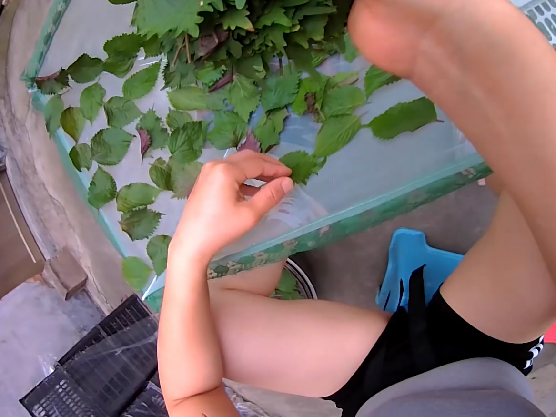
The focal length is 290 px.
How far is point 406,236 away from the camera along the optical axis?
0.699 meters

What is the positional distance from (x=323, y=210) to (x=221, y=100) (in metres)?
0.303

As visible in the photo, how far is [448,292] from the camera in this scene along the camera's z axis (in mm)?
376

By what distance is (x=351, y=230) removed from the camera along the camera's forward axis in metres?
0.256

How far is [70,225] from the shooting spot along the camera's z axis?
149.9 centimetres

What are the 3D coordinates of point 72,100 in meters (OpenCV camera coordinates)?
(-0.393, -0.216, 0.430)

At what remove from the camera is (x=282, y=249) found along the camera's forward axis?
11.87 inches

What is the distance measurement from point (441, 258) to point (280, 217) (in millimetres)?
479

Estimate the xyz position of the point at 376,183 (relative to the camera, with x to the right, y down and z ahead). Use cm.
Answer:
(8.3, -2.2, 23.8)

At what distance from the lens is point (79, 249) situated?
1564 mm

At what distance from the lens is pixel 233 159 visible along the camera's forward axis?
0.283 metres

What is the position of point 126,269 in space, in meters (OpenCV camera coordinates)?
(-0.279, 0.106, 0.473)

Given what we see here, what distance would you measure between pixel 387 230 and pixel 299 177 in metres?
0.513

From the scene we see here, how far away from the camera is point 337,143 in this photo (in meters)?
0.311

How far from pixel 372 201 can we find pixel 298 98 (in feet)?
0.712

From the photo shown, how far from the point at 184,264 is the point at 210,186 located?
0.079 metres

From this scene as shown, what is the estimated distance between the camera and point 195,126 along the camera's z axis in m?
0.475

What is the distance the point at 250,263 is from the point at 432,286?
393mm
